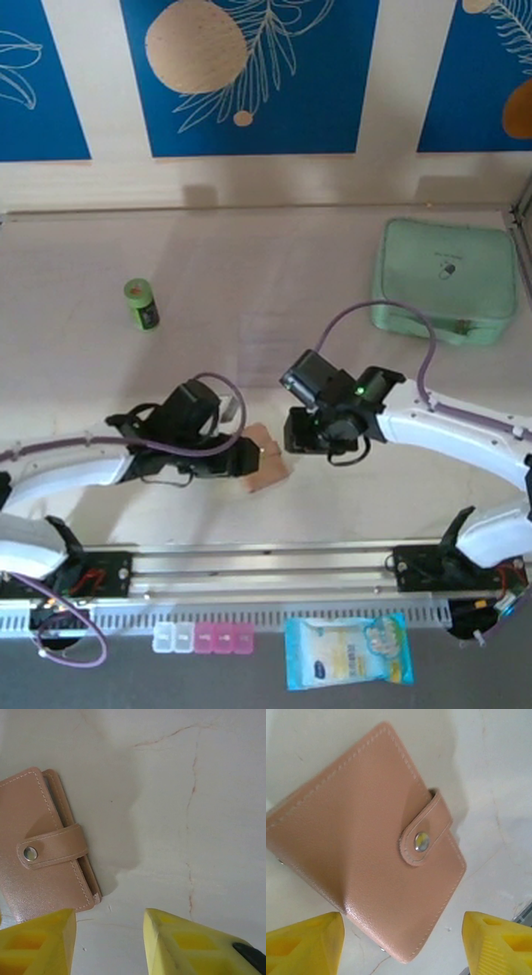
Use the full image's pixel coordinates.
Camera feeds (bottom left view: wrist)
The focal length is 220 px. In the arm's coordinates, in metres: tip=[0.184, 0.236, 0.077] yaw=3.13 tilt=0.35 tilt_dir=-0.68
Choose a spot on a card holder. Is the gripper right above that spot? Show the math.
Card holder: at (30, 847)
Where the gripper would land: (134, 868)
Offset right in the picture ≈ -0.066 m
Offset up in the picture ≈ 0.016 m
Picture right, in the arm's axes = (cos(yaw), sin(yaw)) = (cos(3.13), sin(3.13)) = (-1.000, 0.012)
Picture up, in the arm's axes = (-sin(yaw), cos(yaw)) = (-0.012, -1.000)
Move = offset right · picture right + offset up · picture up = -0.066 · (-1.000, 0.012) + 0.016 · (-0.012, -1.000) = (0.066, -0.017) m
Goal = tip + move = (0.184, 0.236) + (0.066, -0.017) = (0.250, 0.219) m
Length of the move = √(0.066² + (-0.017)²) = 0.068 m
Lined up (within 0.02 m)? 0.068 ≥ 0.02, so no
